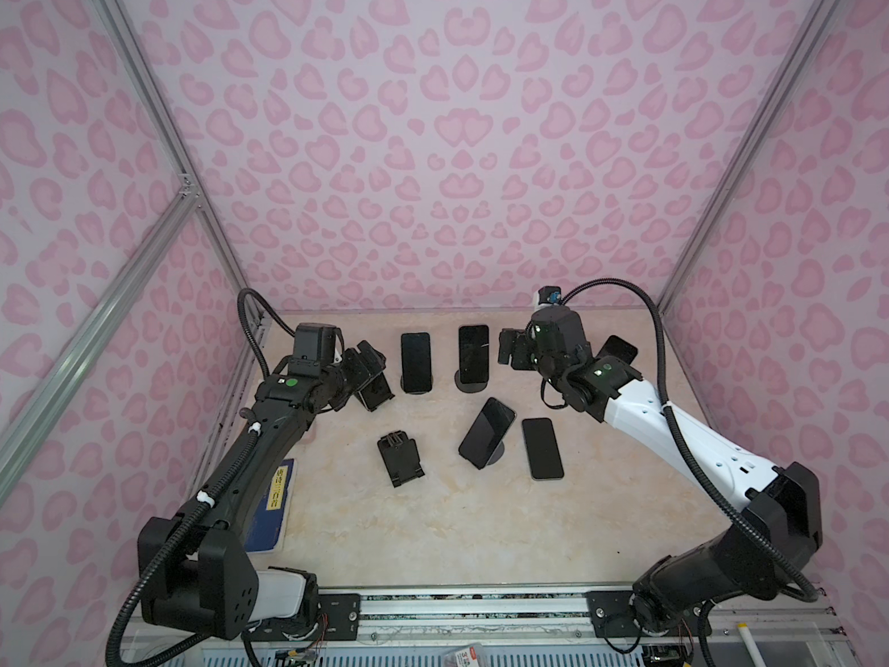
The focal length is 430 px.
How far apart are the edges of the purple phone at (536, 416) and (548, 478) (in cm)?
14.3
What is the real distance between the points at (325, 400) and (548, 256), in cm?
75.8
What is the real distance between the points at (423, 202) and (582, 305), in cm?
57.5
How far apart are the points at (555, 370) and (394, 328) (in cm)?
64.7
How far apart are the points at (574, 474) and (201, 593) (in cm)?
73.0
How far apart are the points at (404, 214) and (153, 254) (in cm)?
52.8
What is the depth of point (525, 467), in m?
0.931
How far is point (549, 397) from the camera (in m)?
1.050
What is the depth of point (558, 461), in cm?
93.2
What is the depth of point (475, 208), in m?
1.027
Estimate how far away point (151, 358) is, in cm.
83.4
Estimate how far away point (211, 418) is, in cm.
104.7
